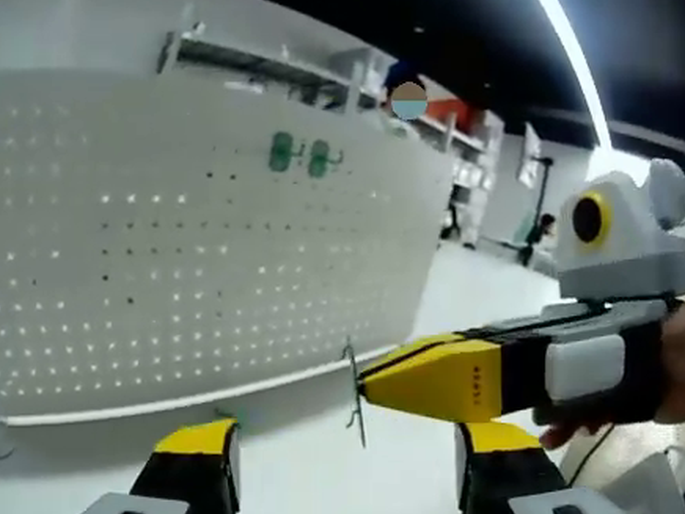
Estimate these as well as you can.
For this image, determine the depth of the spot at <483, 437>.
=> about 9 centimeters
Taking 200 centimeters as the threshold, is the spot at <536, 85> beyond it from the camera? (Y/N)
=> Y
how far is the spot at <541, 132> from the spot at <506, 46> in real life
=> about 231 centimeters
Is the camera closer to the spot at <541, 132> than to the spot at <382, 239>? (Y/N)
=> N
Distance, the spot at <531, 91> to the spot at <483, 437>?
=> about 467 centimeters
